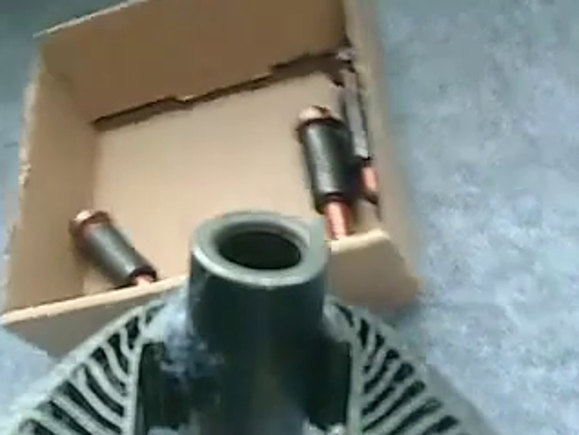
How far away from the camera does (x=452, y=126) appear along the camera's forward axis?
34.1 centimetres

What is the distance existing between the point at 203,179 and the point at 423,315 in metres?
0.12

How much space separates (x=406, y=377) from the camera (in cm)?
10.8

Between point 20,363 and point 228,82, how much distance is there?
0.16 meters

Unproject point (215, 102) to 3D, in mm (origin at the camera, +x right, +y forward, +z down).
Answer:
(-36, 394, -55)

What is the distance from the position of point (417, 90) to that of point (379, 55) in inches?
1.14

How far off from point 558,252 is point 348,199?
0.08 meters

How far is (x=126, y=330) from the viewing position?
11.5cm

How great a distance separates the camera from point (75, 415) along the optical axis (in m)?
0.10

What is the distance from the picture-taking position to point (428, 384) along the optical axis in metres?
0.10

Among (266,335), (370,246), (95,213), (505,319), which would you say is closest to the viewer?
(266,335)

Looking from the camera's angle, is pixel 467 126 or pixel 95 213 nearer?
pixel 467 126

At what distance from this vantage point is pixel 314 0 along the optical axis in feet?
1.18

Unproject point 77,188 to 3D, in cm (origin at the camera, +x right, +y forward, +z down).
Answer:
(-9.8, 38.2, -1.4)

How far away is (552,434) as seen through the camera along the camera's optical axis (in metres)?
0.27

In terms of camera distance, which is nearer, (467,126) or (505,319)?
(505,319)

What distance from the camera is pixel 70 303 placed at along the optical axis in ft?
0.99
